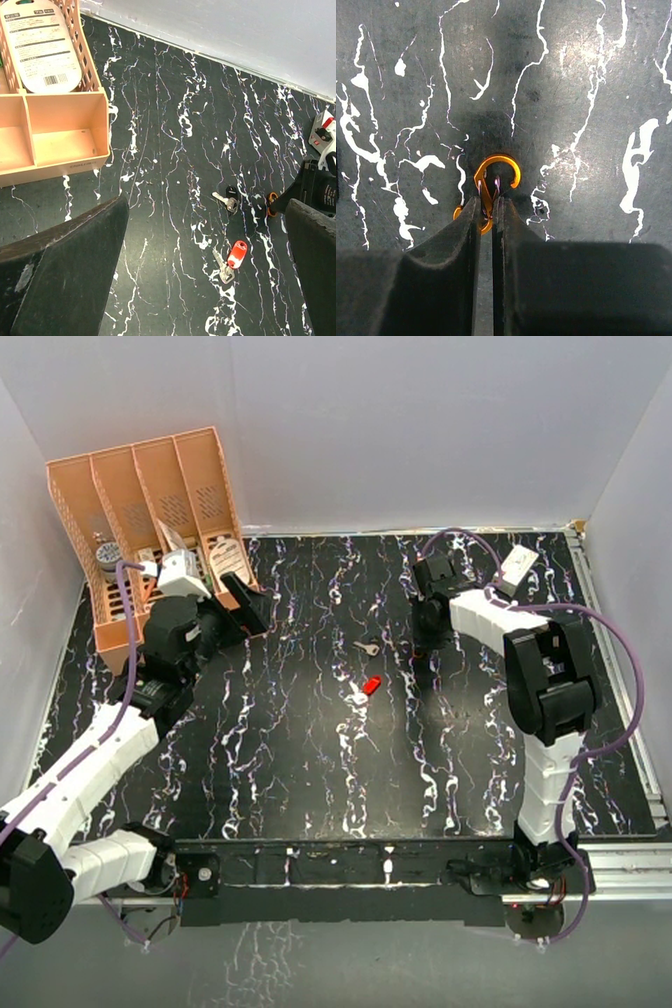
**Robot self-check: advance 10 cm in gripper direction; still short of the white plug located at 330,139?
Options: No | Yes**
Yes

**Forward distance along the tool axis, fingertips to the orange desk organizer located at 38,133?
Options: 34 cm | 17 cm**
17 cm

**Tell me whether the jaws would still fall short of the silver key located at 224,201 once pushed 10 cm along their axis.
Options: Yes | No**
Yes

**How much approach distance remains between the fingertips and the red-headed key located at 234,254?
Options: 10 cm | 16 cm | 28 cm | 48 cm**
10 cm

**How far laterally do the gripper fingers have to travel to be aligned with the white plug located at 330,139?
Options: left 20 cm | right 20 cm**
right 20 cm

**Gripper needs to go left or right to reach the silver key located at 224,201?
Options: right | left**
right

